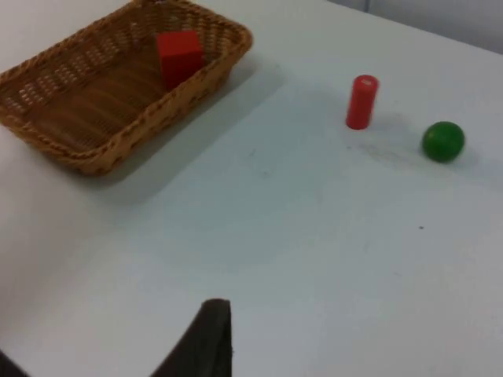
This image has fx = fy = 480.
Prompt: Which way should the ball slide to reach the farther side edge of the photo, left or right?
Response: left

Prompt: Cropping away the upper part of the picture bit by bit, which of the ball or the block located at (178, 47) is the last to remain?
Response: the ball

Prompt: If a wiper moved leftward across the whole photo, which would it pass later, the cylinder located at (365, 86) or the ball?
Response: the cylinder

